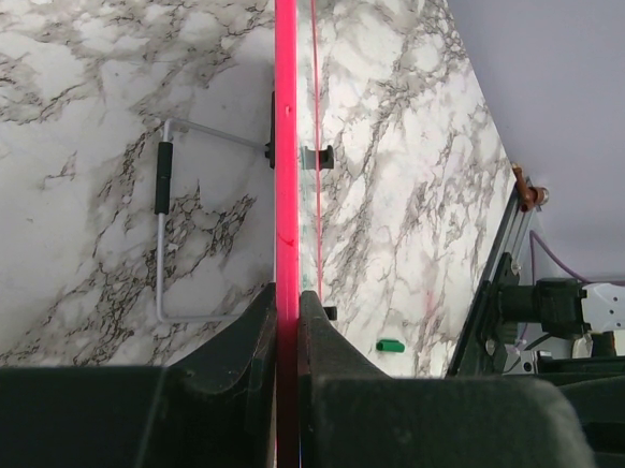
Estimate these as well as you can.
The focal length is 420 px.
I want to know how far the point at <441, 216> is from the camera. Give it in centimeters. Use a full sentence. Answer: From the lens, the point at <441, 216> is about 61.7 cm away.
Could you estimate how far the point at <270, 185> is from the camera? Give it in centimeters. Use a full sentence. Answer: The range from the camera to the point at <270, 185> is 38.5 cm.
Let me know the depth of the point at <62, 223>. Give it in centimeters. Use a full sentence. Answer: The range from the camera to the point at <62, 223> is 26.2 cm.
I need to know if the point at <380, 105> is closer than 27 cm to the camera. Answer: no
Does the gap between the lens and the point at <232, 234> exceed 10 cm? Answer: yes
